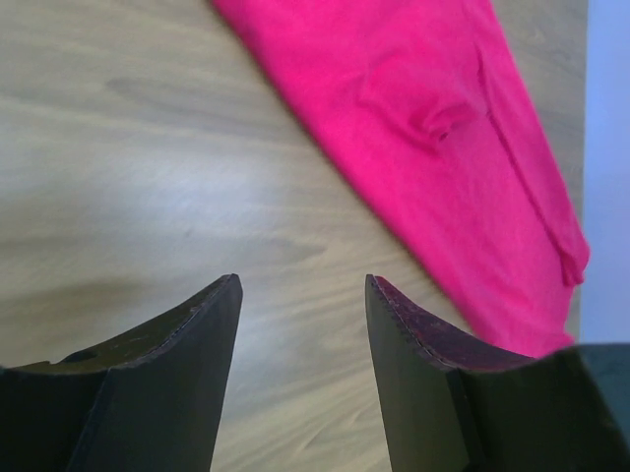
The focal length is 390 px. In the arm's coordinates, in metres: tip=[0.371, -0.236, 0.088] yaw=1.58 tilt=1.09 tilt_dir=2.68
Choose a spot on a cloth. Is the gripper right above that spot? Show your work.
Cloth: pixel (408, 90)
Spot straight below the gripper: (216, 274)
Offset right in the image ~ 0.138 m
Offset up in the image ~ 0.129 m
Image right, in the arm's axes = (cos(yaw), sin(yaw)) = (cos(1.58), sin(1.58)) = (-0.009, 1.000)
Image up, in the arm's axes = (-sin(yaw), cos(yaw)) = (-1.000, -0.009)
Move = offset right * image right + offset up * image up = 0.138 * (-0.009, 1.000) + 0.129 * (-1.000, -0.009) = (-0.130, 0.137) m
New position = tip + move = (0.371, -0.236) + (-0.130, 0.137) = (0.241, -0.099) m
Distance to move = sqrt((-0.130)**2 + 0.137**2) = 0.189 m
Lined up (within 0.02 m)? 0.189 >= 0.02, so no
